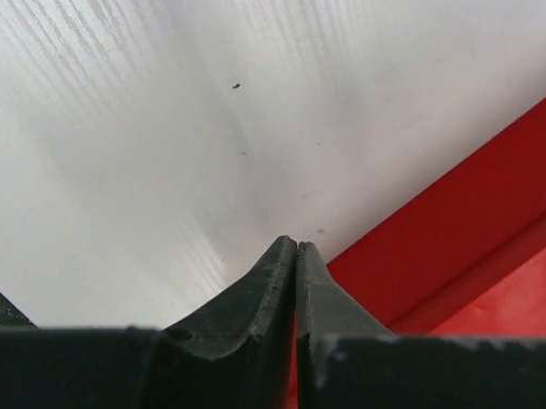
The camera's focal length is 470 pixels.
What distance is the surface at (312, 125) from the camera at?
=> Its depth is about 20.2 centimetres.
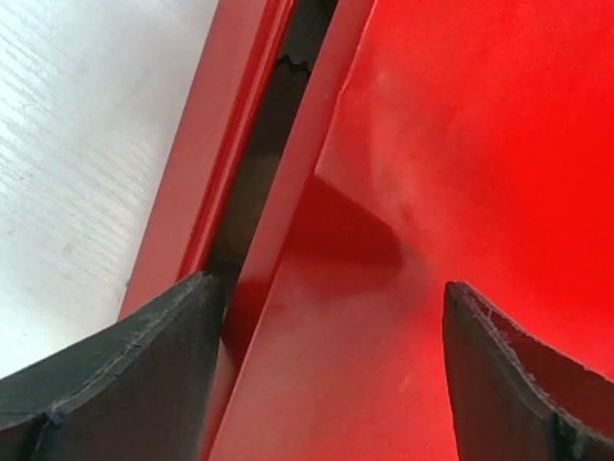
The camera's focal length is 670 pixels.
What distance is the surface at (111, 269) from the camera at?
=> Its depth is about 22.9 centimetres.
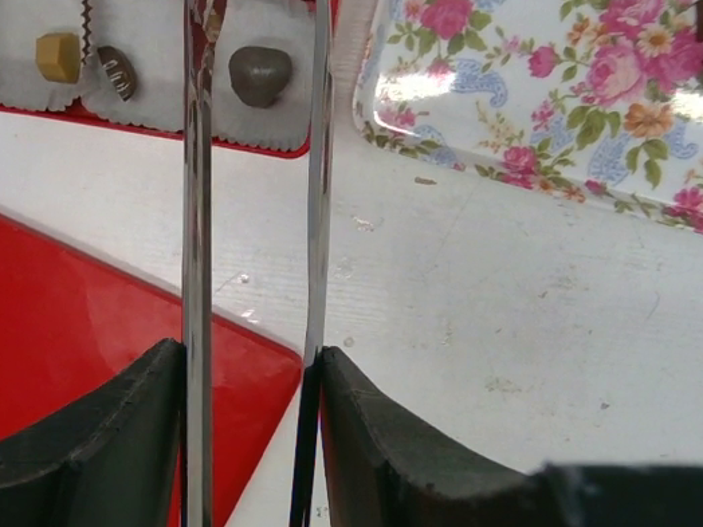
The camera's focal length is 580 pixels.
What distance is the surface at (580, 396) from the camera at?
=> Its depth is about 38.7 centimetres.
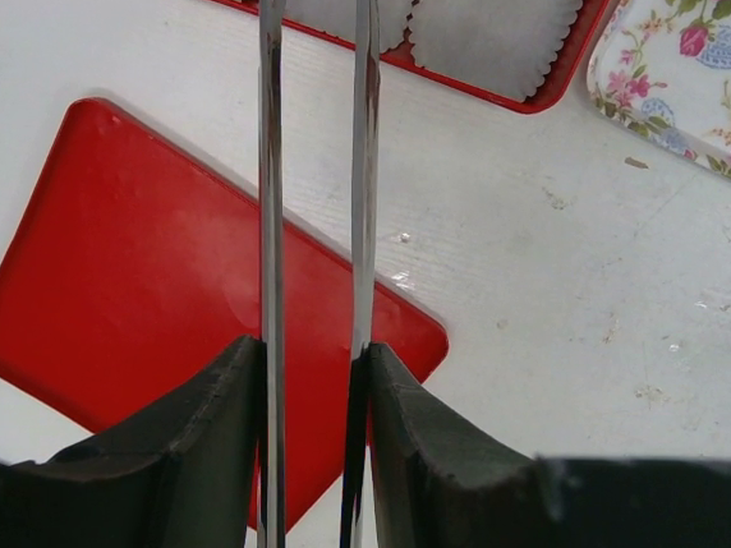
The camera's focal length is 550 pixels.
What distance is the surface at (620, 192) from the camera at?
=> Its depth is about 29.8 centimetres.
